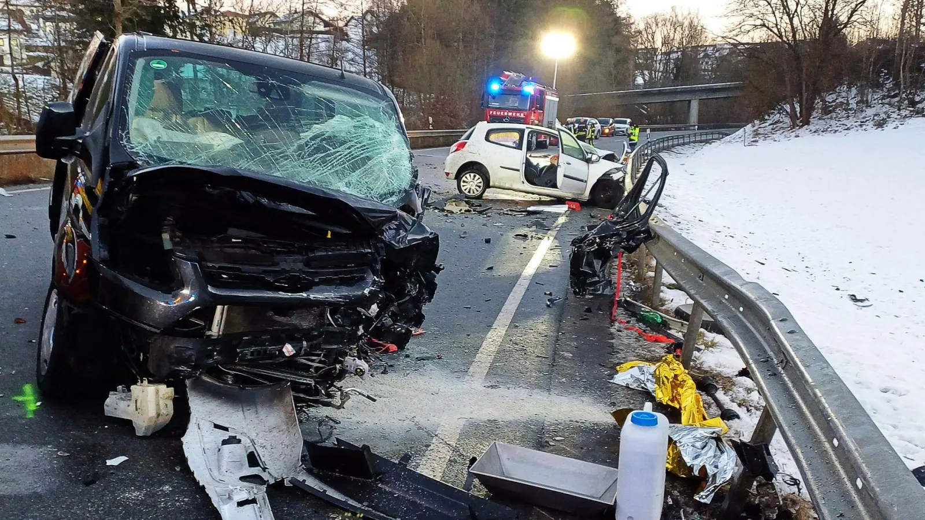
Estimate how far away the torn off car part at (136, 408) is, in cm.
344.1
